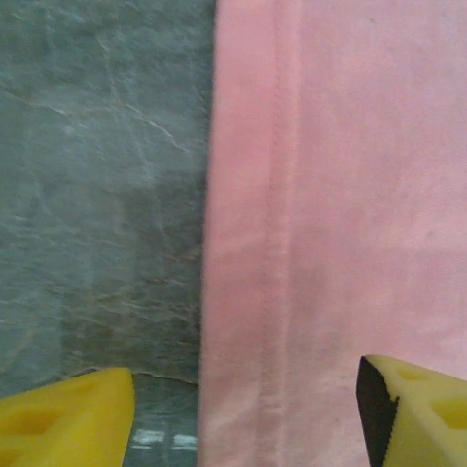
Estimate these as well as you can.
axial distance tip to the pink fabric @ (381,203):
40 millimeters.
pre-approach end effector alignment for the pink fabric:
Right: 41 millimeters / up: 30 millimeters.
